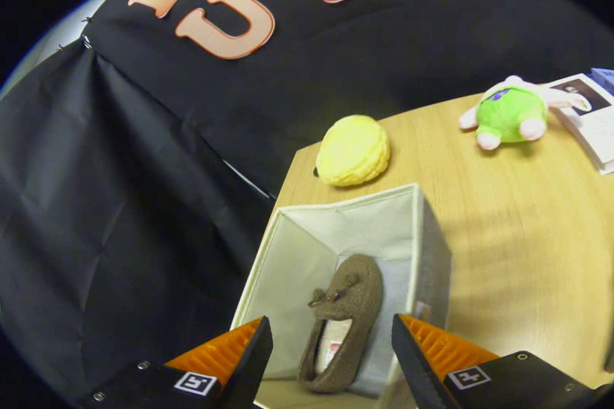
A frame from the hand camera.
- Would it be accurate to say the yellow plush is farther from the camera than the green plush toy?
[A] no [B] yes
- B
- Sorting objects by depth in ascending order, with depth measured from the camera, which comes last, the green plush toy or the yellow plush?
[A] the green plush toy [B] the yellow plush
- B
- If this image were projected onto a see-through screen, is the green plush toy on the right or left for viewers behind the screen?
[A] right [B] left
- B
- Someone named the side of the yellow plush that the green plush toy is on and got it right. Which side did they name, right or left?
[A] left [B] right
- B
